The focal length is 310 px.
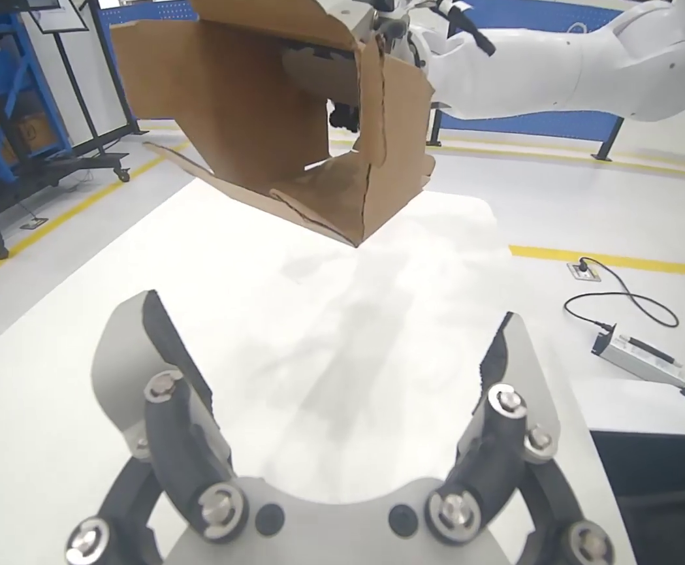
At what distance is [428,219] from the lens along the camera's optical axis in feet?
1.809

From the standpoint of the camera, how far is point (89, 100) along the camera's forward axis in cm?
262.1

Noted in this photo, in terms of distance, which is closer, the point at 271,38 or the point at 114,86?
the point at 271,38

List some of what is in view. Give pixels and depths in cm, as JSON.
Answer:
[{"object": "carton", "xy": [281, 127], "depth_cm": 19.9}]

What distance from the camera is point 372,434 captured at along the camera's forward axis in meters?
0.252

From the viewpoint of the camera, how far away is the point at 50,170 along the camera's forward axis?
1922 millimetres

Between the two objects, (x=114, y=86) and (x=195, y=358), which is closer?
(x=195, y=358)

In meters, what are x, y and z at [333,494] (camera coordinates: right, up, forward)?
(-0.007, -0.153, 0.215)

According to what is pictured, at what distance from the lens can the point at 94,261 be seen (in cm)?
41.7

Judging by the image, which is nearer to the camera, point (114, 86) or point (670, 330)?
point (670, 330)

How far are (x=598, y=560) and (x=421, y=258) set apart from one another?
1.373 ft

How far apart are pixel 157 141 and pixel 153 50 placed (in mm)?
3581

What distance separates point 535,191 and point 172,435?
262.7 centimetres

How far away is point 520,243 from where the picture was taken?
1.658m

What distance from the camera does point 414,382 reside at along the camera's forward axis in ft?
0.961

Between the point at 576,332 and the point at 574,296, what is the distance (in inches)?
9.20

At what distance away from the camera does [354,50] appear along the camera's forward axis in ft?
0.381

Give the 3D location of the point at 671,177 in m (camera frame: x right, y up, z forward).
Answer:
(2.758, 0.886, 2.473)
